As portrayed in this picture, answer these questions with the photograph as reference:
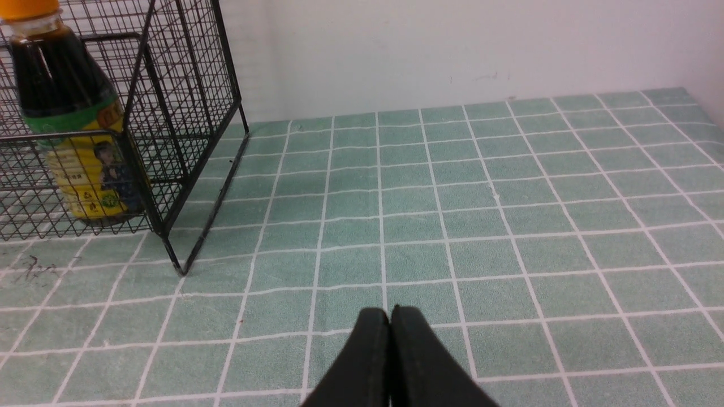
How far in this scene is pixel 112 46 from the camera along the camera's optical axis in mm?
518

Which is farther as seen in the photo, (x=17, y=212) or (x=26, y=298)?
(x=17, y=212)

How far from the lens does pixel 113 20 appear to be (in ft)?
1.700

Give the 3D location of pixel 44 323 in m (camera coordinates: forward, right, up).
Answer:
(0.344, -0.213, -0.076)

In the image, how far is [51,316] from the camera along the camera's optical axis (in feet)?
1.143

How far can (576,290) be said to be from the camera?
337mm

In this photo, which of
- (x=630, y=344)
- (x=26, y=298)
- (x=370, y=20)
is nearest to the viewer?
(x=630, y=344)

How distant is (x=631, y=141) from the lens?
48.3 cm

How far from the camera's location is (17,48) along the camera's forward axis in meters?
0.302

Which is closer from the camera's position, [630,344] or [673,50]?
[630,344]

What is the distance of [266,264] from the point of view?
37.6 cm

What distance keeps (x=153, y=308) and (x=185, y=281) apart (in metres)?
0.029

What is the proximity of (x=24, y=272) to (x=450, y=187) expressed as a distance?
0.341 m

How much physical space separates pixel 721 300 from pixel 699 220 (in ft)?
0.280

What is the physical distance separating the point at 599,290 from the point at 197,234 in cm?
29.7

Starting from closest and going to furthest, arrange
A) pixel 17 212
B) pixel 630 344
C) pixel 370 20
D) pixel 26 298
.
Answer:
pixel 630 344
pixel 26 298
pixel 17 212
pixel 370 20

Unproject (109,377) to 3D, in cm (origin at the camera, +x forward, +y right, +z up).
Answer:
(30.5, -15.0, -10.0)

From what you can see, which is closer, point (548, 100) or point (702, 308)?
point (702, 308)

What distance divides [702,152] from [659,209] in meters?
0.108

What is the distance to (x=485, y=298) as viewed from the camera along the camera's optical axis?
0.335 m

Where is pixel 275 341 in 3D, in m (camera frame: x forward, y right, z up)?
(0.318, -0.054, -0.082)

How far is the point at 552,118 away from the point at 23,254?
1.623ft

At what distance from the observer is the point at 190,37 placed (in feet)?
1.527
